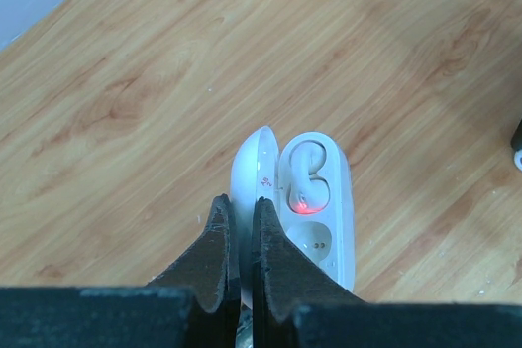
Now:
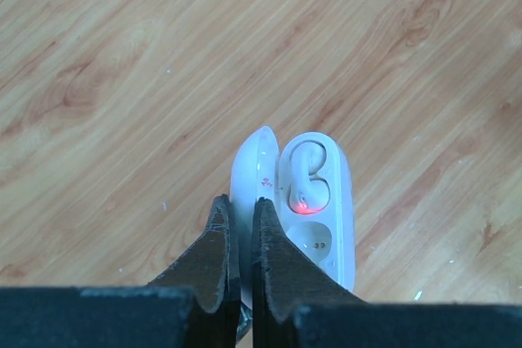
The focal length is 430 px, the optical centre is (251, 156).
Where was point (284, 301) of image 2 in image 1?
on the gripper
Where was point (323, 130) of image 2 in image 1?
[357, 154]
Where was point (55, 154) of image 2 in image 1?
[99, 162]
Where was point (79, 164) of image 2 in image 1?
[121, 173]
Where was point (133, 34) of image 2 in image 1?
[178, 53]
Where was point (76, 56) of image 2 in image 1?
[124, 71]
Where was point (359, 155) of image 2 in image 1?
[391, 180]
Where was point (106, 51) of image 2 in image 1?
[152, 68]
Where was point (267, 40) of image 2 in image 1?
[306, 64]
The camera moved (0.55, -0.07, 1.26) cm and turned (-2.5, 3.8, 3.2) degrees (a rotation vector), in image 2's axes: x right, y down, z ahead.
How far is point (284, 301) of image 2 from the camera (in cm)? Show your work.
Match in image 1: it moves with the camera, so can't triangulate
Estimated depth ≈ 6.9 cm
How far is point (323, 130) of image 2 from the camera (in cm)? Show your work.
Match in image 1: (357, 154)
Lens distortion: small
Corrected for the turn = (357, 154) rotated by (2.5, -3.8, -3.2) degrees = (327, 130)
Shift in x = 327 - 323 = 4 px, too small to triangulate
Estimated depth ≈ 37.4 cm
